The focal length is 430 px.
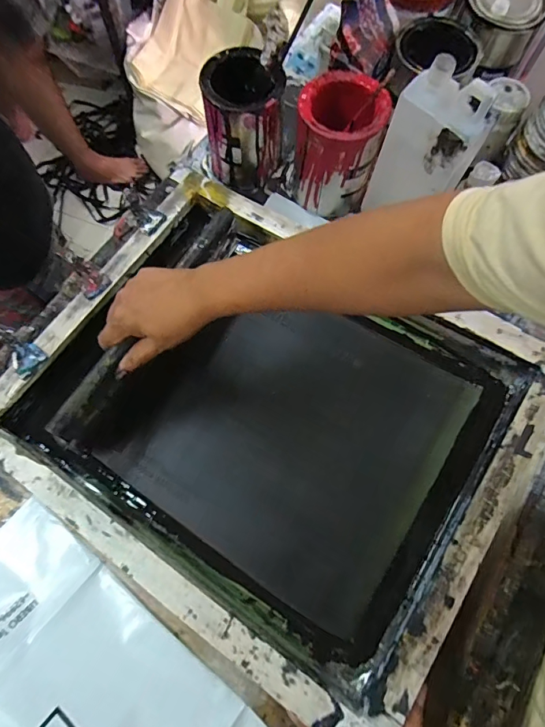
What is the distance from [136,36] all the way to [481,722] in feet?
6.343

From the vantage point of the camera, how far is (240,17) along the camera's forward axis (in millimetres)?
1478

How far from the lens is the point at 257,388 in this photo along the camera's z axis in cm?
54.0

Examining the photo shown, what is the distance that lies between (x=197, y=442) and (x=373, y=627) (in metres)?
0.272

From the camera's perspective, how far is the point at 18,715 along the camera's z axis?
16.89 inches

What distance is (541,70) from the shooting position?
24.25 inches

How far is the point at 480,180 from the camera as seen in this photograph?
1.773 feet

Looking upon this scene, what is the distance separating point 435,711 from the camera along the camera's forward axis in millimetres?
464

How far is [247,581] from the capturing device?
0.463 m

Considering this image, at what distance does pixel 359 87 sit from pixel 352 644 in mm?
638

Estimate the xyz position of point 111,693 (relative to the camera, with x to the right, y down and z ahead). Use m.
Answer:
(-0.168, 0.344, 0.448)

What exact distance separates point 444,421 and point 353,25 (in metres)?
0.510

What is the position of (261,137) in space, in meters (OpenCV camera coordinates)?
(-0.015, -0.306, 0.581)

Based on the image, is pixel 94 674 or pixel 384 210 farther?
pixel 94 674

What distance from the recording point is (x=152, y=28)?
4.905ft

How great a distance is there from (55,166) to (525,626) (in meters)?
1.956

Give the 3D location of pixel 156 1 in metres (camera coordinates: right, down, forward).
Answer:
(-0.397, -1.240, 1.472)

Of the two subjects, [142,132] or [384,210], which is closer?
[384,210]

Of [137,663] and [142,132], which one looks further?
[142,132]

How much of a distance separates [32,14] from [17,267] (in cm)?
81.8

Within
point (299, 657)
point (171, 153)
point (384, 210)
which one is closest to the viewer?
point (384, 210)

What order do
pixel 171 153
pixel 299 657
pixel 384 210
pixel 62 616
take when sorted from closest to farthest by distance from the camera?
pixel 384 210 < pixel 299 657 < pixel 62 616 < pixel 171 153

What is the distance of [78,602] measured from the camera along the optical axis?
0.486 metres
